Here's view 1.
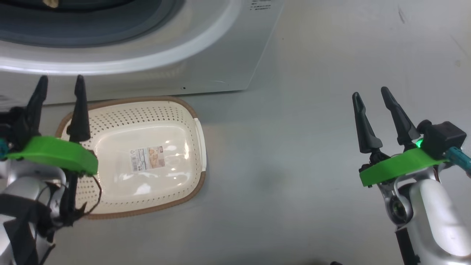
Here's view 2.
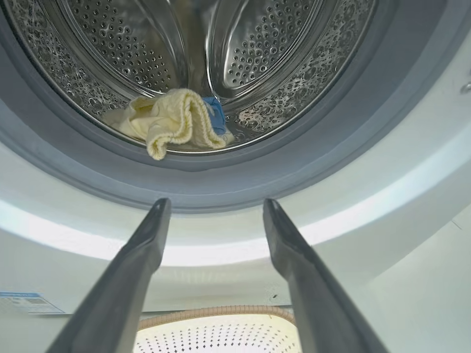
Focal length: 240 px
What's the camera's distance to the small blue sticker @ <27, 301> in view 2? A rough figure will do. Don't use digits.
Three hundred forty-two millimetres.
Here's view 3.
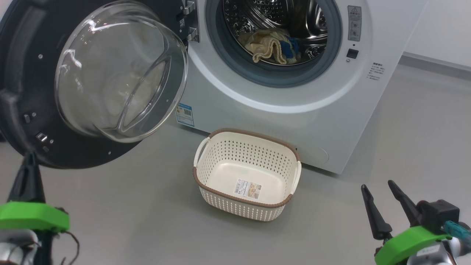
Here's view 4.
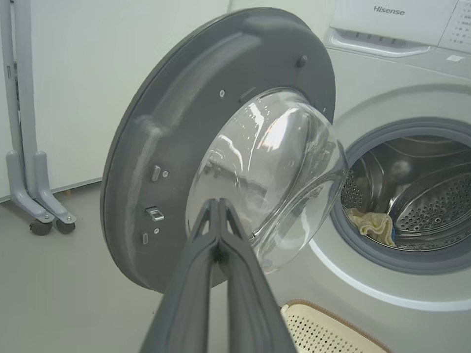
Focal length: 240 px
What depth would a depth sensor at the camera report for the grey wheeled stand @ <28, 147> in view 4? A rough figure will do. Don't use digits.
Seven hundred forty millimetres.
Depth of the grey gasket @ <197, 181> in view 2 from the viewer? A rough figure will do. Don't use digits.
Two hundred forty-six millimetres.
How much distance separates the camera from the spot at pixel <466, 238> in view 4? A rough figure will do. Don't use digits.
Five hundred four millimetres.
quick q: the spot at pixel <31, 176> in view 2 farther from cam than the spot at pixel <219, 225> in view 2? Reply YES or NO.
NO.
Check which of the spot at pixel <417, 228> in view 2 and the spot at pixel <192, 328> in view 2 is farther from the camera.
The spot at pixel <192, 328> in view 2.
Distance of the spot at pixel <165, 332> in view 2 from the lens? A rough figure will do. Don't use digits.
Three hundred thirty-eight millimetres.
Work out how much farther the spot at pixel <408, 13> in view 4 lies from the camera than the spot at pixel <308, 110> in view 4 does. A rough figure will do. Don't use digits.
One hundred seven millimetres.
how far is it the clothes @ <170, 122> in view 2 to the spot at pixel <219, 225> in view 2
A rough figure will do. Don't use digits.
One hundred twenty-nine millimetres.
